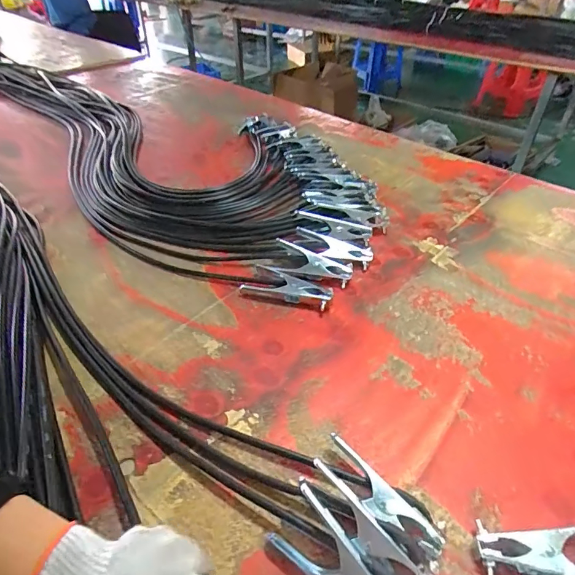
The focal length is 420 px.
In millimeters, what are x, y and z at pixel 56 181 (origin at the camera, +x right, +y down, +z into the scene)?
(-494, -227, 905)

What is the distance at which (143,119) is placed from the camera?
1.222 metres

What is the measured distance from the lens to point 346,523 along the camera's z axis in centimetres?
39.0

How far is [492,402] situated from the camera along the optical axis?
506 millimetres

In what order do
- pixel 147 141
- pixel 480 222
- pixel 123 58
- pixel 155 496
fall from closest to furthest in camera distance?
1. pixel 155 496
2. pixel 480 222
3. pixel 147 141
4. pixel 123 58

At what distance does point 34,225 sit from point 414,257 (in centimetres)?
69.7

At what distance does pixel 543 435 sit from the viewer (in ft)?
1.557

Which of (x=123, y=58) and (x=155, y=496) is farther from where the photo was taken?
(x=123, y=58)

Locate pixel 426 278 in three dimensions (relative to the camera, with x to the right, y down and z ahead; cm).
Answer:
(22.7, -1.5, 68.9)

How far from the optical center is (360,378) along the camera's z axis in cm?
53.8

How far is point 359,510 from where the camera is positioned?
15.06 inches

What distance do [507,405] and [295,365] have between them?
0.853ft

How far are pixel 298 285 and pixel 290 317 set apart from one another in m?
0.053

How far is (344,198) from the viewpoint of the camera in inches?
32.03

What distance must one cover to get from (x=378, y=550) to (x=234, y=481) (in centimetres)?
15.2

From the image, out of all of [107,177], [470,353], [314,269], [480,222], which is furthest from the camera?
[107,177]

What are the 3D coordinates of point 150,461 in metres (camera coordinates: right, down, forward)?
(-0.147, 0.186, 0.450)

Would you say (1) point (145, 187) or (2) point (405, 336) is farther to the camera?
(1) point (145, 187)

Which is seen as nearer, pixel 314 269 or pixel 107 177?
pixel 314 269

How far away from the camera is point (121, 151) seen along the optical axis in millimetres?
1023

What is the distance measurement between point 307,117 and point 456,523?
1.133 metres

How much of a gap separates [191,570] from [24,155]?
1039 millimetres

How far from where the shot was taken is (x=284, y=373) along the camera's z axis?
0.543m
